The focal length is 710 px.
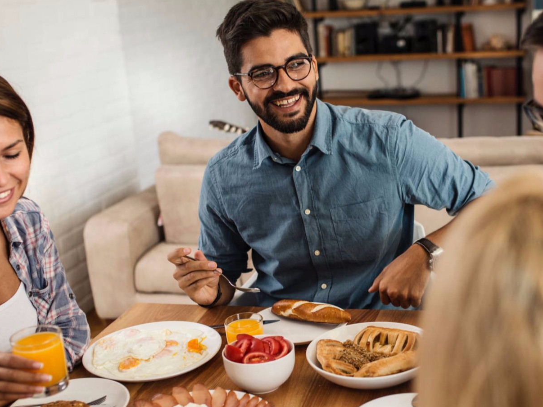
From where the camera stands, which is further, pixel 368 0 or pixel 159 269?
pixel 368 0

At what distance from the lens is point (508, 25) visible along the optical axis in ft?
21.3

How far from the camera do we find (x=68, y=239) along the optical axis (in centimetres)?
397

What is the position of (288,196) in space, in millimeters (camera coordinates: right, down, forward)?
(49, -21, 2046)

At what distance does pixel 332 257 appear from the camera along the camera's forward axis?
2.04m

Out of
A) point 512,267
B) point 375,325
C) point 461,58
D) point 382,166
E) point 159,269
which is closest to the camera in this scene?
point 512,267

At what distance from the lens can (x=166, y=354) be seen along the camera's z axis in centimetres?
159

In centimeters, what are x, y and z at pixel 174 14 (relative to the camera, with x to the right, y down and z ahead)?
(-73, -144, 553)

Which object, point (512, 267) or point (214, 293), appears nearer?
point (512, 267)

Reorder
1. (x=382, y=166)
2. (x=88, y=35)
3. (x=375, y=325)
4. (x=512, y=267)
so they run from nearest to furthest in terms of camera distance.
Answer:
(x=512, y=267)
(x=375, y=325)
(x=382, y=166)
(x=88, y=35)

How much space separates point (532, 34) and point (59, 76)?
10.4 ft

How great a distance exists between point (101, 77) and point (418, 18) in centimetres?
356

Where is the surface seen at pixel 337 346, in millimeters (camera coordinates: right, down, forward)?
(137, 297, 1457)

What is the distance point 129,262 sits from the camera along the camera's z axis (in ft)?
11.8

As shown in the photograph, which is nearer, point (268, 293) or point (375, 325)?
point (375, 325)

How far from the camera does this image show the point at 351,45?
6.86 meters

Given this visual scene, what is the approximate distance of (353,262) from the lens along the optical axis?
204cm

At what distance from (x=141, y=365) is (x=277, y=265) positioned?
64cm

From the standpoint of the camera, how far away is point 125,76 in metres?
4.62

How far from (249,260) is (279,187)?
5.20 feet

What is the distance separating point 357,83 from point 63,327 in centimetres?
574

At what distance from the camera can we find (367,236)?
2021 mm

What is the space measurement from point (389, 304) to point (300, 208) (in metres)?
0.37
